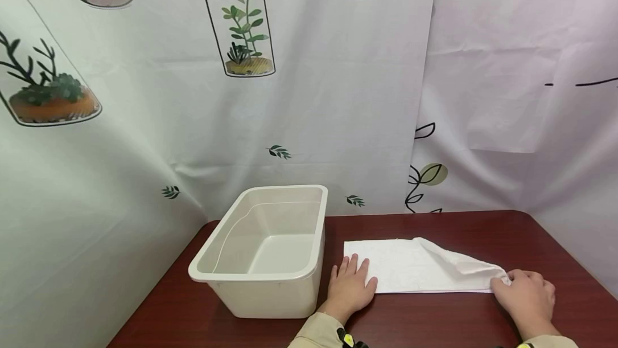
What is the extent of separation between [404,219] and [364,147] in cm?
29.6

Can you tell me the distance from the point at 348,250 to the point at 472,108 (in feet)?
1.61

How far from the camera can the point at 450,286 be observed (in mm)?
521

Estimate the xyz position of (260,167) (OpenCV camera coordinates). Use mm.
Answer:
(-134, -20, 749)

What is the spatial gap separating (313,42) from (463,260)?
596mm

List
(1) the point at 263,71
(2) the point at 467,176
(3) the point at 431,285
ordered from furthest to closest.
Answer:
(2) the point at 467,176 → (1) the point at 263,71 → (3) the point at 431,285

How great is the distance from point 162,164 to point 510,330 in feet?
2.70

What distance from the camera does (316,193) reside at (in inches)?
26.24

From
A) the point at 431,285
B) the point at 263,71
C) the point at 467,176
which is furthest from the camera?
the point at 467,176

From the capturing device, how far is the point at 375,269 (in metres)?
0.59

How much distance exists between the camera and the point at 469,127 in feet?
2.02

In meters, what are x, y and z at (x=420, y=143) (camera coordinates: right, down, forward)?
(0.295, -0.089, 0.670)

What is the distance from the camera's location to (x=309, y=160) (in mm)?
727

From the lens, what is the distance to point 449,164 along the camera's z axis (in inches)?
27.14

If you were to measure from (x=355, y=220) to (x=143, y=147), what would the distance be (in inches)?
24.07

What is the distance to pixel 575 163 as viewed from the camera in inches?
20.09

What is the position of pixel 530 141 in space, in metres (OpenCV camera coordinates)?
(0.504, -0.083, 0.555)

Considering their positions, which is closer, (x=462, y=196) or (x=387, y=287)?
(x=387, y=287)

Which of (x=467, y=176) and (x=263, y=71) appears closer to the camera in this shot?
(x=263, y=71)

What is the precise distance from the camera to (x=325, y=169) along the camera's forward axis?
29.20 inches

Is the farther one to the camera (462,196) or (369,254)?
(462,196)

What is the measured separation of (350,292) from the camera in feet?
1.67

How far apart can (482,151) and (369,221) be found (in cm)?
39.1
